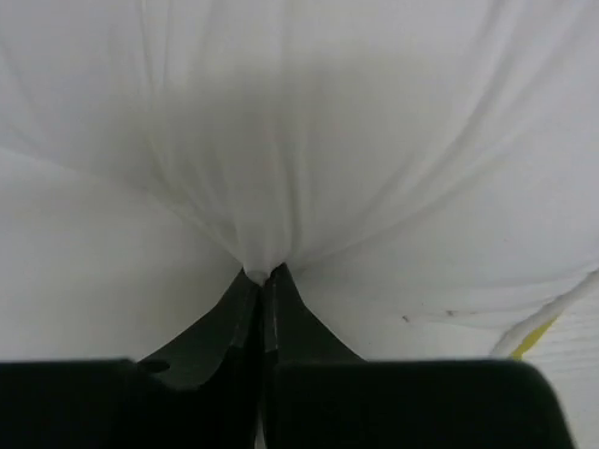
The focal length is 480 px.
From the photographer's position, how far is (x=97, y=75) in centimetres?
15.8

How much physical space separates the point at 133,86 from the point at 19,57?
0.127 feet

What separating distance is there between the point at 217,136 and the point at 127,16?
0.05 meters

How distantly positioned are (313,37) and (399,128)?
43mm

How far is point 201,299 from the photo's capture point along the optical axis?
0.565 feet

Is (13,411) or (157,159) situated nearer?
(13,411)

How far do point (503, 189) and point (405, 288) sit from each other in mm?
50

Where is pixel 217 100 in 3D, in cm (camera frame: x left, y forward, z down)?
(2.8, 16.2, -4.3)

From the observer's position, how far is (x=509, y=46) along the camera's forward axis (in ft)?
0.54

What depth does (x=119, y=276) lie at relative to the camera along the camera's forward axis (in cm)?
16.6

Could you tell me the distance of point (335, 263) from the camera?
17.8 cm

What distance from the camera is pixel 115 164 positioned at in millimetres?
166

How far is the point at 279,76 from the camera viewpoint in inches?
6.36

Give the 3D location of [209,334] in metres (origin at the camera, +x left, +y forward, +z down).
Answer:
(0.017, 0.090, 0.021)

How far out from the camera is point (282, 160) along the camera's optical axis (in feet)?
0.54

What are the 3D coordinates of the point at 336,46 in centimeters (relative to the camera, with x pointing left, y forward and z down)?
(-1.3, 16.2, -6.1)

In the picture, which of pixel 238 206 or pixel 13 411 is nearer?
pixel 13 411

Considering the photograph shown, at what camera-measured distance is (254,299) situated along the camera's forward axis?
11.2cm

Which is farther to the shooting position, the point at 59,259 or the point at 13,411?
the point at 59,259

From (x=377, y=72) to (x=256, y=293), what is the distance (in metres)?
0.09
